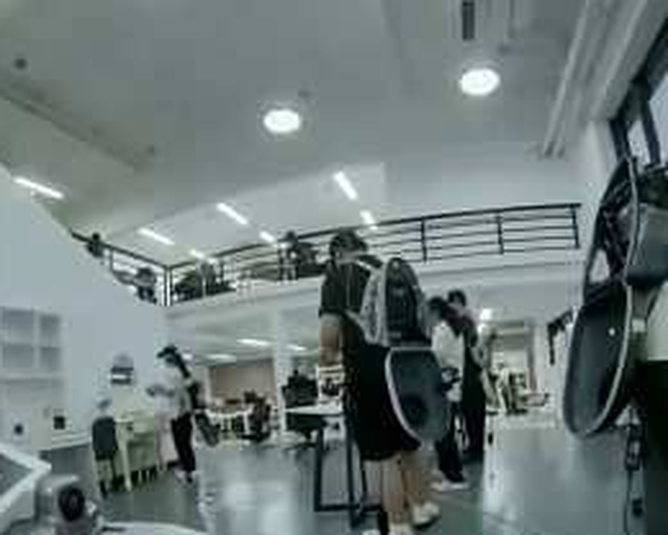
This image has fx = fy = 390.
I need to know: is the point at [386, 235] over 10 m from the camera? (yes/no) no
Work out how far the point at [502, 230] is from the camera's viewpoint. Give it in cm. 629.5 cm
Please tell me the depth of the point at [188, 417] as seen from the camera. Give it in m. 4.294 m
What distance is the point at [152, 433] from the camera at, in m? 4.451 m
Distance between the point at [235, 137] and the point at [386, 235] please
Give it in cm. 319.6 cm
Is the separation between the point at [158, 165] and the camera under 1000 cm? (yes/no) yes
